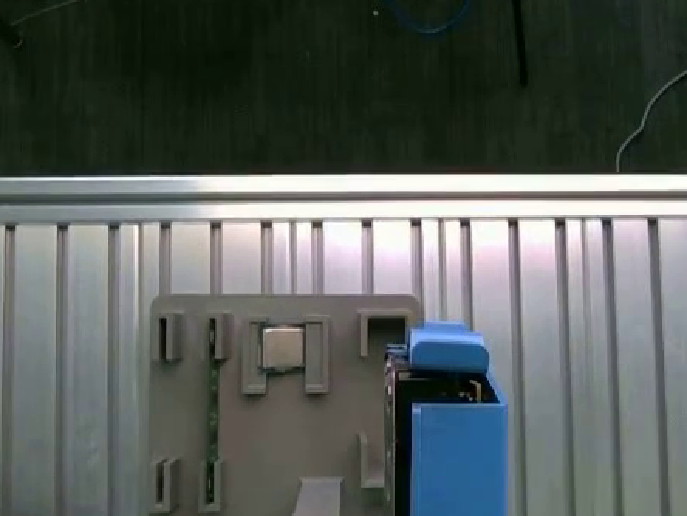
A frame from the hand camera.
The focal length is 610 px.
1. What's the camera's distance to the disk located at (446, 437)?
12.1 cm, roughly.
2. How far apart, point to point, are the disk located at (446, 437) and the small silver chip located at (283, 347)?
Around 35.3 cm.
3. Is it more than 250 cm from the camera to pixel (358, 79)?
no
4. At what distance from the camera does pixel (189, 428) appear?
Depth: 46.8 cm.
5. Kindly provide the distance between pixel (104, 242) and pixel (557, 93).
Straight line: 113.8 cm.
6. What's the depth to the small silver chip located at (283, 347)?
The camera is 46.6 cm from the small silver chip located at (283, 347).
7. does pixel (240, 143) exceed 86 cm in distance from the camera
yes
